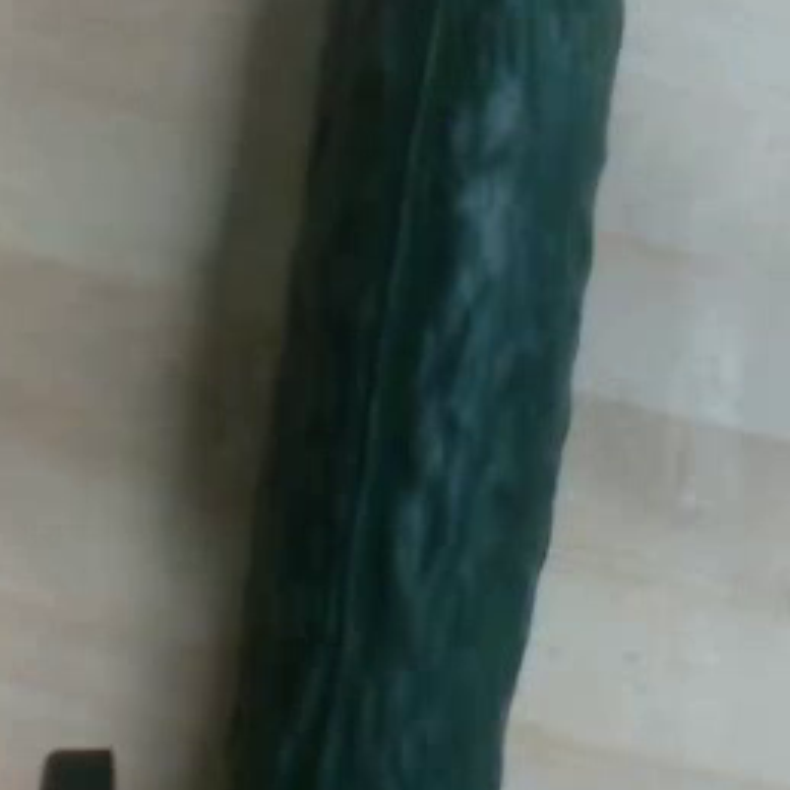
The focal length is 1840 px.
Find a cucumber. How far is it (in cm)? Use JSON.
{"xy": [474, 16], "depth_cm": 23.6}
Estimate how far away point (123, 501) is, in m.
0.262
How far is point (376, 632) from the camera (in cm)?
22.8
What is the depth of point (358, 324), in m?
0.235
